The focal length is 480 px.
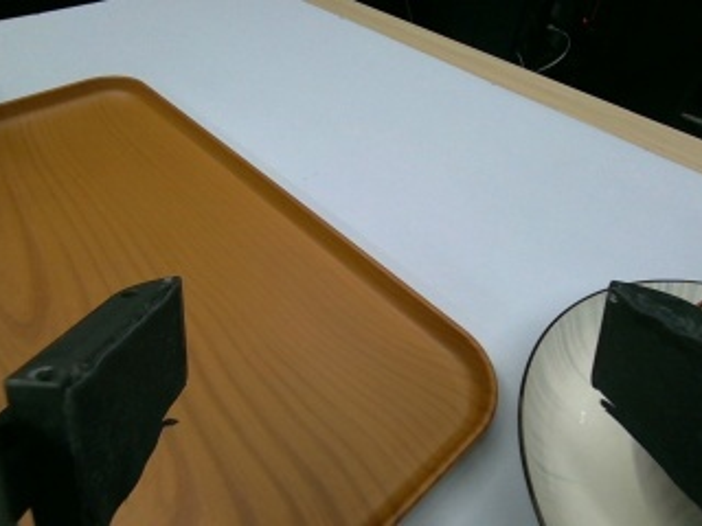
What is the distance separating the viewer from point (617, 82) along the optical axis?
139.4cm

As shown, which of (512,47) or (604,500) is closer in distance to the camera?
(604,500)

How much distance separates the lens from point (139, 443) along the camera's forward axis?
7.3 cm

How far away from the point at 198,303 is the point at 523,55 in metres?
1.418

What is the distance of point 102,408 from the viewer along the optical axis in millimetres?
63

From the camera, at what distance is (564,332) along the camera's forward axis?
19.9 centimetres

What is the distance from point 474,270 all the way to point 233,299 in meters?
0.128

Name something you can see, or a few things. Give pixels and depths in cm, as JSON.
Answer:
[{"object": "tray", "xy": [97, 220], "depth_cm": 27.2}, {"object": "saucer", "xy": [569, 437], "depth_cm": 18.0}]

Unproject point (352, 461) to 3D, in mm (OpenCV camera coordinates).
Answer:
(0, 76, 182)

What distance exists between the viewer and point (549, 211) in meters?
0.296

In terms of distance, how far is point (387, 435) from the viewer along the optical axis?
0.189 meters

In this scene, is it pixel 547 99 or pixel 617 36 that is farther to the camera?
pixel 617 36

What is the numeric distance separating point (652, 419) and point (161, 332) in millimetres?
83

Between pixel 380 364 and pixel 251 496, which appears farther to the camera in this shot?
pixel 380 364

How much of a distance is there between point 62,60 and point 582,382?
47.7cm

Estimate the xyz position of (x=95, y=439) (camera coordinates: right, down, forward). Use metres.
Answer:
(-0.033, 0.023, 0.061)

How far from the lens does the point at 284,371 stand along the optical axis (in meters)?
0.208

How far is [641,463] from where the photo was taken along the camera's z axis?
6.67 inches
